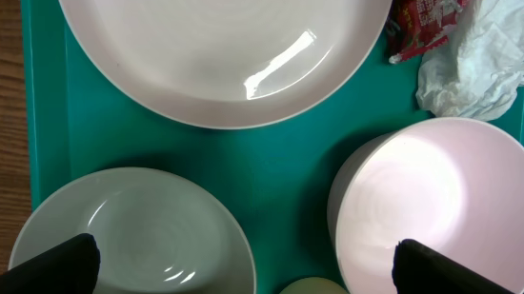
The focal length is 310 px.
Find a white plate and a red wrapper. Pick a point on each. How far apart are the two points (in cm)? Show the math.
White plate: at (229, 47), depth ≈ 18.7 cm
Red wrapper: at (425, 9), depth ≈ 15.6 cm
Gap across the image ≈ 10.2 cm
Depth gap = 18.7 - 15.6 = 3.1 cm
Distance = √(gap across the image² + depth gap²) = √(10.2² + 3.1²) = 10.7 cm
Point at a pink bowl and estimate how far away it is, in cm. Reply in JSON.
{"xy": [440, 185], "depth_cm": 20.5}
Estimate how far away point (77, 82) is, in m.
0.184
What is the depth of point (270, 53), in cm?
18.8
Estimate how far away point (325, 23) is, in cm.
18.8
